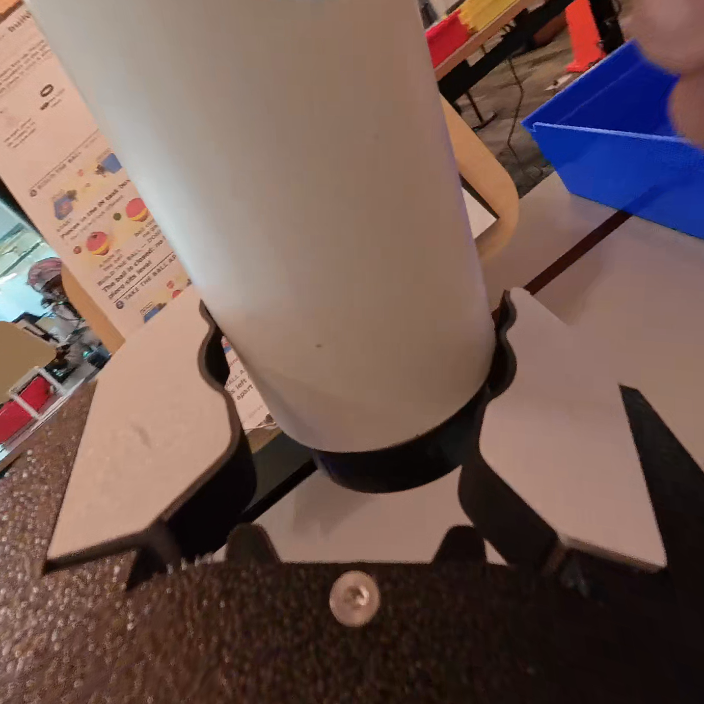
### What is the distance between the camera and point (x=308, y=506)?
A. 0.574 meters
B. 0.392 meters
B.

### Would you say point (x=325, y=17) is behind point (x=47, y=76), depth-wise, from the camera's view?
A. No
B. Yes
A.

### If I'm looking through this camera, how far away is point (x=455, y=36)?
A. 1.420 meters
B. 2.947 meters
A.

